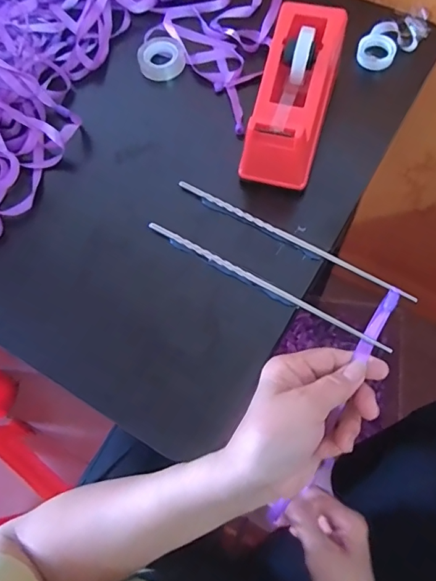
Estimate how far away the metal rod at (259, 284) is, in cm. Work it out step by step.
Opposite edges: (147, 226), (392, 352)
Actual span ≈ 22.5 cm
Span in the image = √((392 - 147)² + (352 - 226)²) = 276 px
Focal length ≈ 450 px
Distance = focal length × actual span / span in the image = 450 × 22.5 / 276 = 36.7 cm
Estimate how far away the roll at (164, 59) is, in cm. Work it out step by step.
Opposite edges: (136, 58), (186, 58)
Actual span ≈ 5.1 cm
Span in the image = 186 - 136 = 50 px
Distance = focal length × actual span / span in the image = 450 × 5.1 / 50 = 45.9 cm
